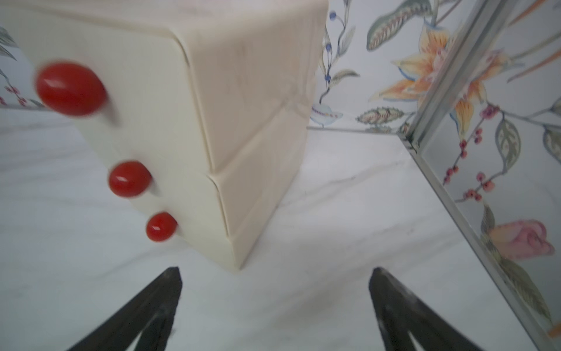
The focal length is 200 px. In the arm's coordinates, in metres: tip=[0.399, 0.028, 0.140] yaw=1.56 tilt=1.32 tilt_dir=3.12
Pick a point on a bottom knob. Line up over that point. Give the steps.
Bottom knob: at (161, 227)
Spot straight below the gripper: (270, 343)
Offset right in the picture: about -0.118 m
Offset up in the picture: about 0.080 m
Picture right, in the arm's axes = (cos(yaw), sin(yaw)) = (cos(1.56), sin(1.56)) = (0.011, 1.000)
Picture up, in the arm's axes = (-sin(yaw), cos(yaw)) = (-1.000, 0.011)
Move = offset right * picture right + offset up * picture up = -0.118 * (0.011, 1.000) + 0.080 * (-1.000, 0.011) = (-0.081, -0.117) m
Goal = tip + move = (0.399, 0.028) + (-0.081, -0.117) = (0.318, -0.089) m
Distance to move = sqrt((-0.081)^2 + (-0.117)^2) = 0.142 m
Lined up before the move (within 0.02 m)? 0.142 >= 0.02, so no
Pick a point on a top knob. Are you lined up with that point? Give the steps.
Top knob: at (71, 88)
Spot straight below the gripper: (270, 343)
Offset right in the picture: about -0.119 m
Offset up in the picture: about 0.073 m
Picture right, in the arm's axes = (cos(yaw), sin(yaw)) = (cos(1.56), sin(1.56)) = (0.011, 1.000)
Picture up, in the arm's axes = (-sin(yaw), cos(yaw)) = (-1.000, 0.011)
Move = offset right * picture right + offset up * picture up = -0.119 * (0.011, 1.000) + 0.073 * (-1.000, 0.011) = (-0.074, -0.118) m
Goal = tip + move = (0.399, 0.028) + (-0.074, -0.118) = (0.325, -0.090) m
Distance to move = sqrt((-0.074)^2 + (-0.118)^2) = 0.139 m
Lined up (within 0.02 m)? 0.139 >= 0.02, so no
